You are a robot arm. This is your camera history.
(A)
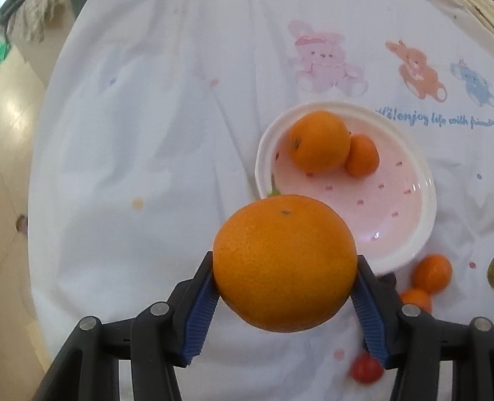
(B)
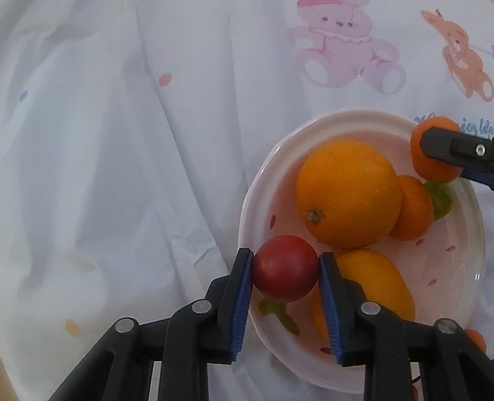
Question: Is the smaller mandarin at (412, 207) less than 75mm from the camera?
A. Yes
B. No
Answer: B. No

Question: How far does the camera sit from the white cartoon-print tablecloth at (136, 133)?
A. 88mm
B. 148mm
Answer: B. 148mm

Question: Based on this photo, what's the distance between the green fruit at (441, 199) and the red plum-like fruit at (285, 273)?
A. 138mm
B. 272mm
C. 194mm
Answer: A. 138mm

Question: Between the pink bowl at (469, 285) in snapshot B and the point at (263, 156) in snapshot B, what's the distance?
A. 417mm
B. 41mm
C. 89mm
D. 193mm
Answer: D. 193mm

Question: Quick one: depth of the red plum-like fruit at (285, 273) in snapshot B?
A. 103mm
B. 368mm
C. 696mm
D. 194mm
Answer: A. 103mm

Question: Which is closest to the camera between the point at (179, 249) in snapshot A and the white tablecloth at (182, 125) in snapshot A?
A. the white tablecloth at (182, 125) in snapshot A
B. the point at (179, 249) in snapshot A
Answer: B. the point at (179, 249) in snapshot A

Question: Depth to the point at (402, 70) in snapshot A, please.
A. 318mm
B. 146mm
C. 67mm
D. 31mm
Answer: A. 318mm

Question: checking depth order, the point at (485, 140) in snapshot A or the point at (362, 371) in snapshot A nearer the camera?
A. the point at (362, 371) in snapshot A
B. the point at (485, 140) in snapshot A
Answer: A. the point at (362, 371) in snapshot A

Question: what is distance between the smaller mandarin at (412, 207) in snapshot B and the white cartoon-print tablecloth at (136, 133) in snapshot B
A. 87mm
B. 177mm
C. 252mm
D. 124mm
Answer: B. 177mm

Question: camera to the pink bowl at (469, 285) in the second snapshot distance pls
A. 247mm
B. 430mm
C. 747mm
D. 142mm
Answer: D. 142mm

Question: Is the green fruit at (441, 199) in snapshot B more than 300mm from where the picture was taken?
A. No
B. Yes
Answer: A. No

